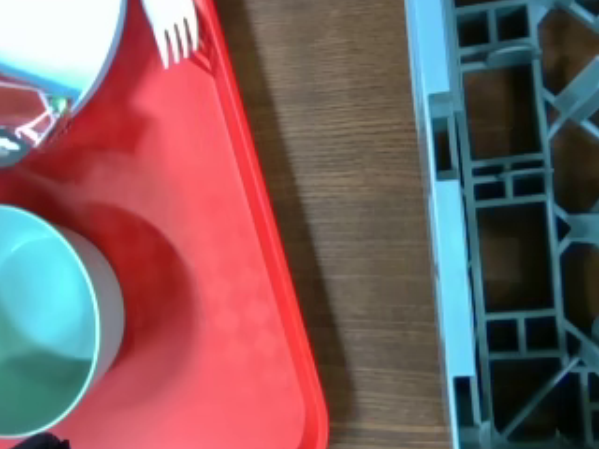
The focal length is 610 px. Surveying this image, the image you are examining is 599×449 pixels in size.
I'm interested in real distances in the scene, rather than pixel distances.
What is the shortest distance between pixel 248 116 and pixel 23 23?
0.146 metres

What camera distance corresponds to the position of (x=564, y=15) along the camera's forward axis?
28.0 centimetres

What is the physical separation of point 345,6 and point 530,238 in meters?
0.148

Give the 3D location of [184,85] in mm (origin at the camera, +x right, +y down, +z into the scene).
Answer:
(-62, -75, 332)

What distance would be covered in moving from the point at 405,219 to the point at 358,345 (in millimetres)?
69

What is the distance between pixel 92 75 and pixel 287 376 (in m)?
0.189

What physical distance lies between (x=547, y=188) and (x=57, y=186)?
26.4 centimetres

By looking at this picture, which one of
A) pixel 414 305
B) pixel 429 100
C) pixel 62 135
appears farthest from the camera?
pixel 62 135

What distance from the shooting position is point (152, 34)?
0.335 metres

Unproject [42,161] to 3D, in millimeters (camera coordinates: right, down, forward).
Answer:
(-149, -36, 354)

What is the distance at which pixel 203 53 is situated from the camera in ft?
1.077

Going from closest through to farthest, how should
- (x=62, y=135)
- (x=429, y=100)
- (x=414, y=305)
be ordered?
1. (x=429, y=100)
2. (x=414, y=305)
3. (x=62, y=135)

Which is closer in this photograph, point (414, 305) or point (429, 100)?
point (429, 100)

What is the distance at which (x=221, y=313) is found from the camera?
1.075 ft

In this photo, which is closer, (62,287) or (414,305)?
(414,305)

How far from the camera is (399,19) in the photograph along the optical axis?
305 millimetres

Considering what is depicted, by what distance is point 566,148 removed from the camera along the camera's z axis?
0.280 metres

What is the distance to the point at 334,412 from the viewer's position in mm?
314

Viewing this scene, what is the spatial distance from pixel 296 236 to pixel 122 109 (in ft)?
0.400

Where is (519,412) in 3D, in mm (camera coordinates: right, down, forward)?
(103, 88, 281)

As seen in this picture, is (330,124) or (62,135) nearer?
(330,124)

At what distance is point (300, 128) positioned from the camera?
0.318 m

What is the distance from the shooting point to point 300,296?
0.318 metres
